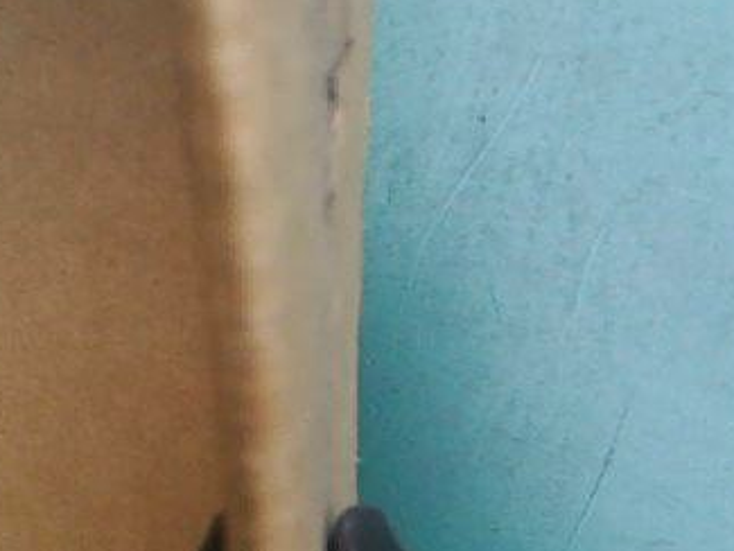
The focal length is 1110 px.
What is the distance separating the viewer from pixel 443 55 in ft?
1.133

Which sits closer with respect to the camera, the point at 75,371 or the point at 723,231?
the point at 75,371

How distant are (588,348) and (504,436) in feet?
0.114

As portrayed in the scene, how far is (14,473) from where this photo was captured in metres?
0.196

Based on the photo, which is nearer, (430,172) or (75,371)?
(75,371)

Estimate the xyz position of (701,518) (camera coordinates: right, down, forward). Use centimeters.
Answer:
(9.1, 6.7, 31.5)

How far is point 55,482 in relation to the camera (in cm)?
19.6

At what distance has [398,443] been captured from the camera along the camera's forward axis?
0.326 metres

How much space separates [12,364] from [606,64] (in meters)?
0.214

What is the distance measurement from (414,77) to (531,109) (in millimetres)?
37

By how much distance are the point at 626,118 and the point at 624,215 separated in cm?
2.9

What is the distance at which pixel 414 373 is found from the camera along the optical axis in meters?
0.329

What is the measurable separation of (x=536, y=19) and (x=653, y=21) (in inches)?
1.33

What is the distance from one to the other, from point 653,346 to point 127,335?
0.184 metres

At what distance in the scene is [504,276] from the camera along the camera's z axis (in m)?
0.332

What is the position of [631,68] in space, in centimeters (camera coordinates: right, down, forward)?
(7.8, -6.1, 33.9)

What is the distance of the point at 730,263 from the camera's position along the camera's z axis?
326mm

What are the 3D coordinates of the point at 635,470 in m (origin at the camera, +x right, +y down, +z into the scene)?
(0.075, 0.055, 0.319)

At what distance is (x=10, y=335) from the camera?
189mm

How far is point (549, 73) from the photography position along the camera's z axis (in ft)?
1.118

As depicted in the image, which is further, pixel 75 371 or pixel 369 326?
pixel 369 326
